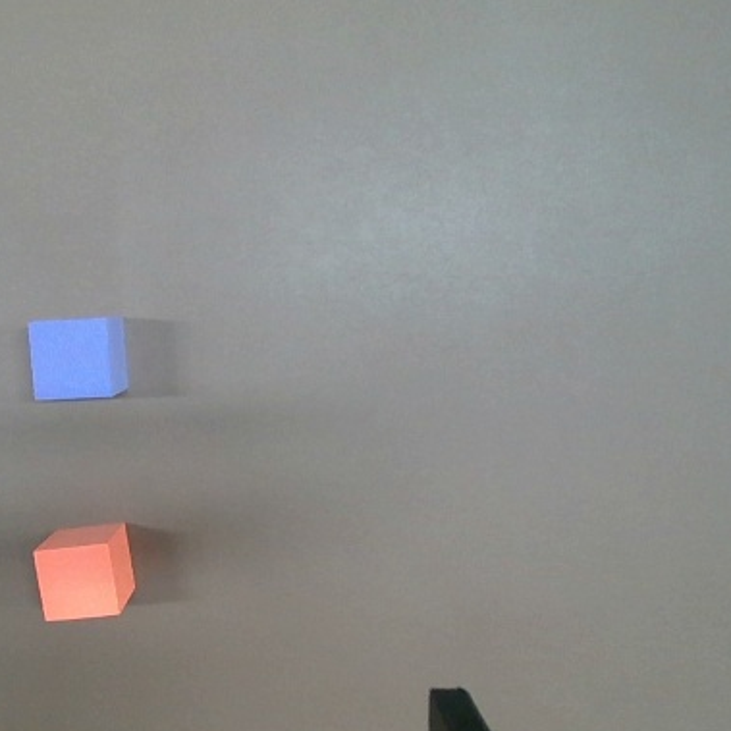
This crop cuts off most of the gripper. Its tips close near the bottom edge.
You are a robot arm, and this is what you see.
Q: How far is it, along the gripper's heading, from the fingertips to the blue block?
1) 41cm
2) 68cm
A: 1)
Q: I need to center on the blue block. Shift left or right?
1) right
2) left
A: 2)
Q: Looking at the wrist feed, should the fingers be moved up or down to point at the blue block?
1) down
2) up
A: 2)
